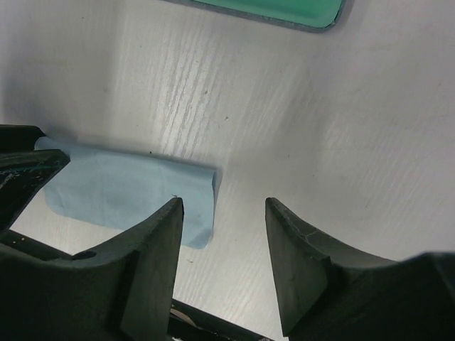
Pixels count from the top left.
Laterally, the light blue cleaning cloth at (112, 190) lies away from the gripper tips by 9 cm to the left.
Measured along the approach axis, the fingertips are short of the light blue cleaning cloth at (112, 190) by 4 cm.
